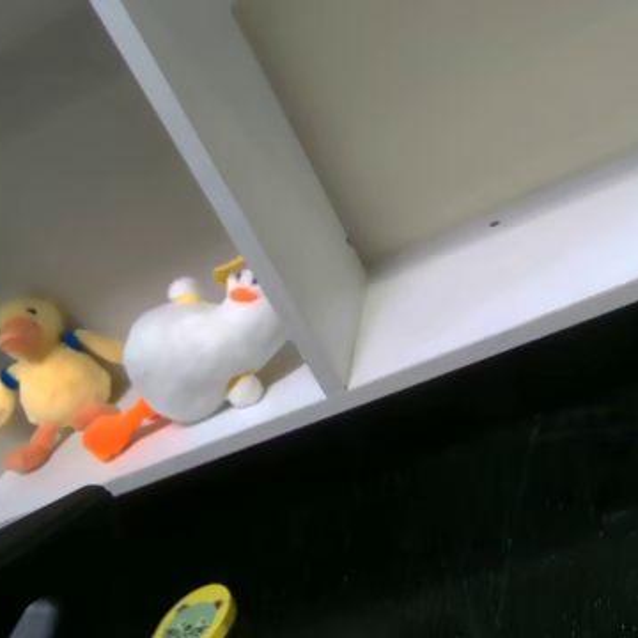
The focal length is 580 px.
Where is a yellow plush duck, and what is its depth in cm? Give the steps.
Position in the image: (57, 380)
Endpoints: (50, 454), (56, 307)
Apparent size = √((56 − 50)² + (454 − 307)²) = 147 px
Real size ≈ 11.5 cm
Depth = focal length × real size ÷ apparent size = 580 × 11.5 ÷ 147 = 45.4 cm
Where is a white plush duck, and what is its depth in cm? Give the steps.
Position in the image: (199, 346)
Endpoints: (153, 309), (196, 420)
Apparent size = √((196 − 153)² + (420 − 309)²) = 119 px
Real size ≈ 7.4 cm
Depth = focal length × real size ÷ apparent size = 580 × 7.4 ÷ 119 = 36.1 cm
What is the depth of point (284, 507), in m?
0.407
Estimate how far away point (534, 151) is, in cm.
46.4
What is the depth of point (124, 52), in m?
0.249
